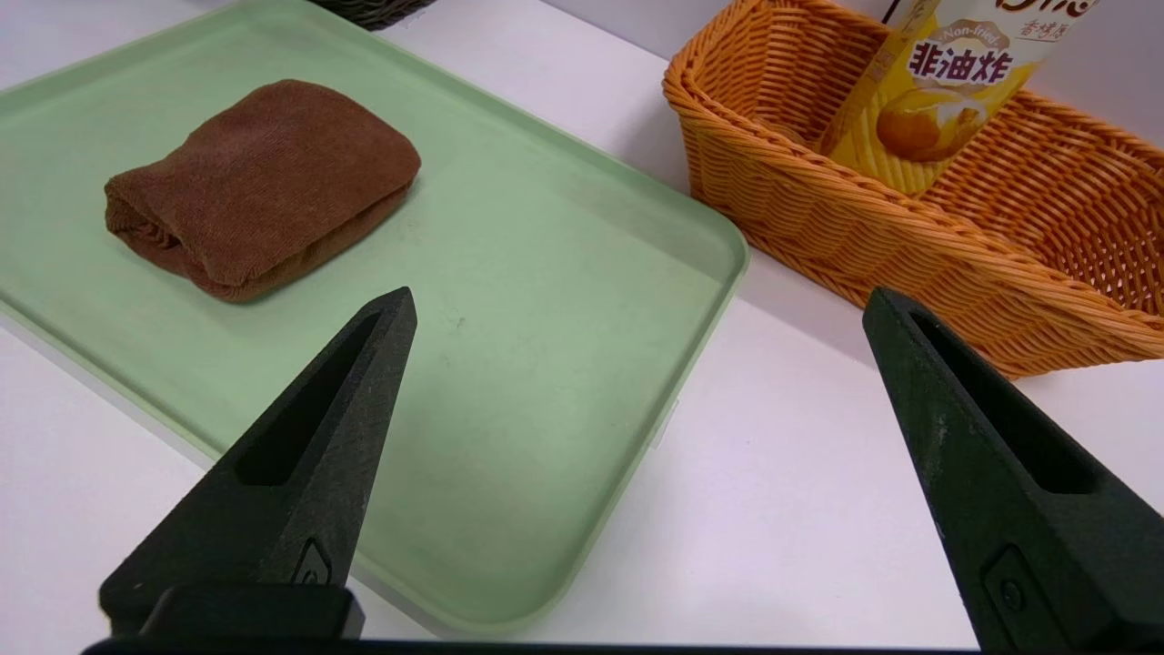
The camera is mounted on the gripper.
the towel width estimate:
85 mm
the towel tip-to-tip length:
128 mm
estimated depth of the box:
279 mm
